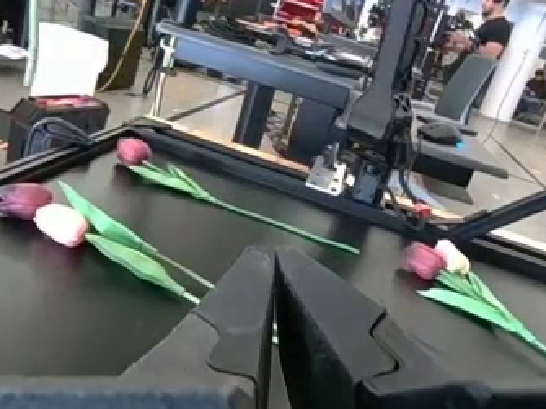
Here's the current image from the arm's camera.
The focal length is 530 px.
depth reading for the surface at (537, 108): 5105 millimetres
less depth (the surface at (370, 167) vs the surface at (320, 61)): the surface at (370, 167)
lens-to-surface at (427, 343) distance: 499 millimetres
